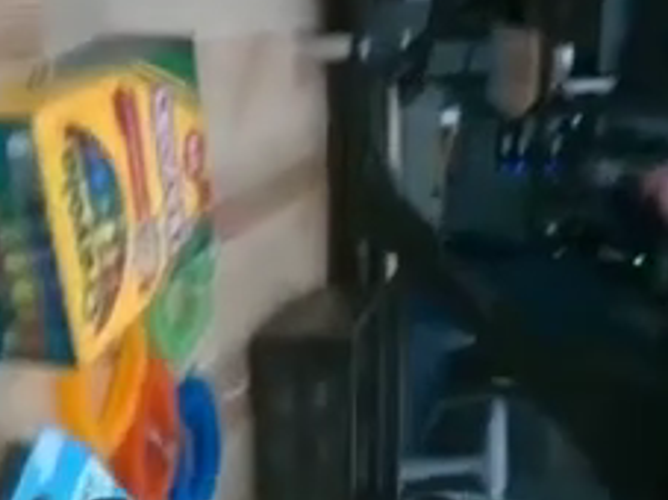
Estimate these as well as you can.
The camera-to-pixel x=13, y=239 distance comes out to 24.2 centimetres.
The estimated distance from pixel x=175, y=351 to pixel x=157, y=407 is 2.8 centimetres.
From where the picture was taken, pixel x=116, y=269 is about 26.5 centimetres away.
